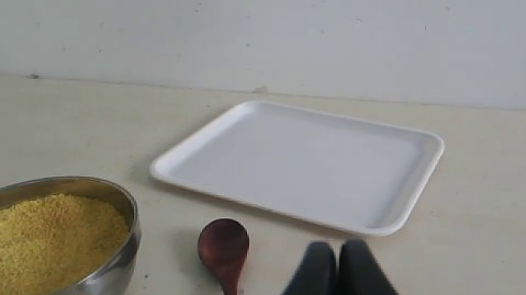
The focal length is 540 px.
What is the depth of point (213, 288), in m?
0.398
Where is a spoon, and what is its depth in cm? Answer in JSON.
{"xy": [224, 240], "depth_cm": 43.0}
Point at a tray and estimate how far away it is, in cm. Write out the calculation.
Location: (344, 173)
Opposite edges: (180, 143), (423, 189)
Apparent size = sqrt((423 - 180)**2 + (189 - 143)**2) = 247 px
True size ~ 25.8 cm
Distance = focal length * true size / apparent size = 540 * 25.8 / 247 = 56.4 cm
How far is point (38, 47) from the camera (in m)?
0.743
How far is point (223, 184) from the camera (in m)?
0.516
